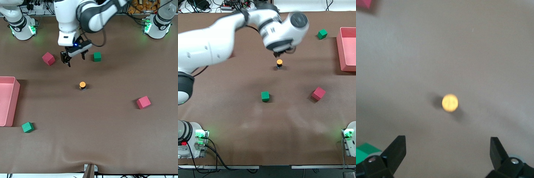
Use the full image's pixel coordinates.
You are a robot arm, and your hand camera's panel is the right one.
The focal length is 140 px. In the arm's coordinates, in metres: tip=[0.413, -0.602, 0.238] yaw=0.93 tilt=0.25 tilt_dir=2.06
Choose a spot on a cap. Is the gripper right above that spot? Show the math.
Cap: pixel (449, 102)
Where the gripper would land: (444, 124)
Error right in the picture ≈ 0.012 m
Error up in the picture ≈ 0.059 m
Picture right, in the arm's axes = (cos(yaw), sin(yaw)) = (cos(0.93), sin(0.93)) = (0.598, 0.802)
Picture up, in the arm's axes = (-sin(yaw), cos(yaw)) = (-0.802, 0.598)
Move = error right × picture right + error up × picture up = 0.012 × (0.598, 0.802) + 0.059 × (-0.802, 0.598) = (-0.040, 0.045) m
Goal = tip + move = (0.413, -0.602) + (-0.040, 0.045) = (0.373, -0.557) m
Distance to move = √((-0.040)² + 0.045²) = 0.060 m
Lined up (within 0.02 m)? 0.060 ≥ 0.02, so no
